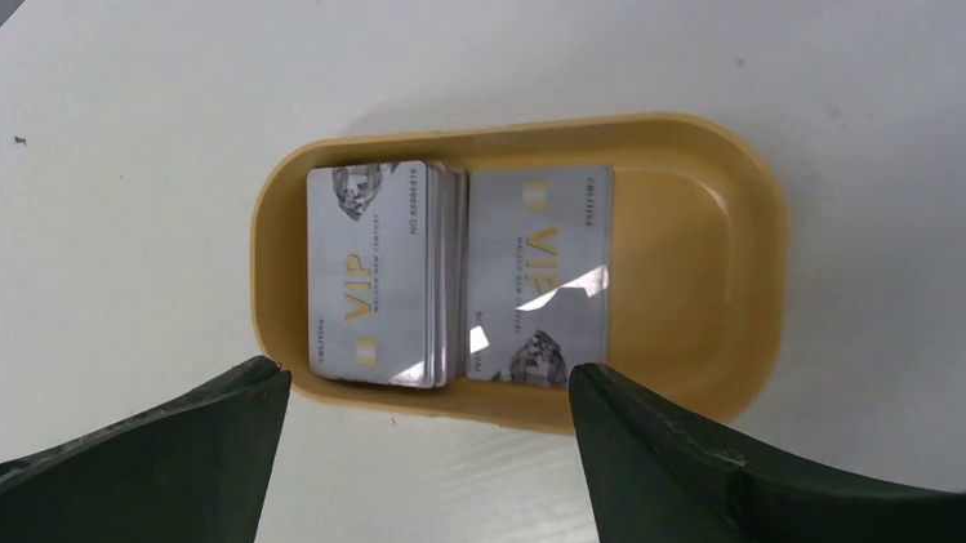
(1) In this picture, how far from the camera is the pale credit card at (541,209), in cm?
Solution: Depth: 22.2 cm.
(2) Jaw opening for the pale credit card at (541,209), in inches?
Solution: About 2.2 in, judging by the image.
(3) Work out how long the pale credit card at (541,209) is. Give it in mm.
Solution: Probably 86 mm.
